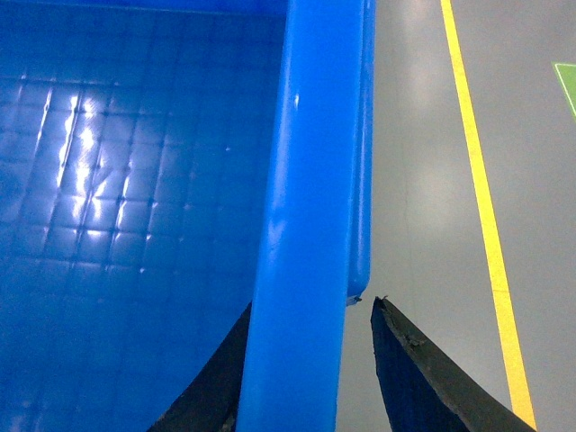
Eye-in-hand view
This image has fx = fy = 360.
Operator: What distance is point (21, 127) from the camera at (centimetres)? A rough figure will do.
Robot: 25
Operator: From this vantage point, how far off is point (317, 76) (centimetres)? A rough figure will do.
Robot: 8
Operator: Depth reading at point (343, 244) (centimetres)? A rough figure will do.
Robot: 7
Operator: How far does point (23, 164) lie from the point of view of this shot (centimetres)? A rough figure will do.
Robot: 24
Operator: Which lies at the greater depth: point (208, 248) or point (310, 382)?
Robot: point (208, 248)
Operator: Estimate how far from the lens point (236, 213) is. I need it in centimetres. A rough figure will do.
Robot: 23
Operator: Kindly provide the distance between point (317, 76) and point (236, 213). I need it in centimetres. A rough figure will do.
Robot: 16
